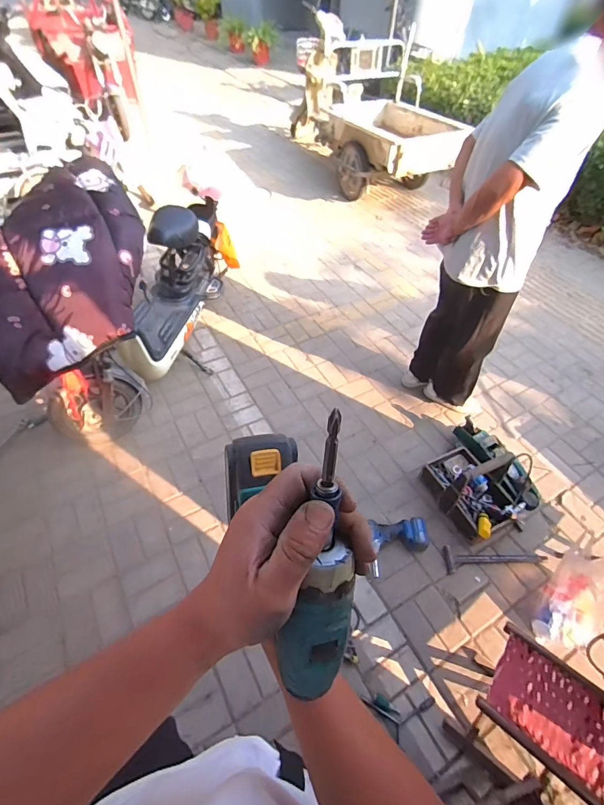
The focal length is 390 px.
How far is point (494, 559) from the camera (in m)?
1.471
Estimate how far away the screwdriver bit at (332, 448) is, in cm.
21.5
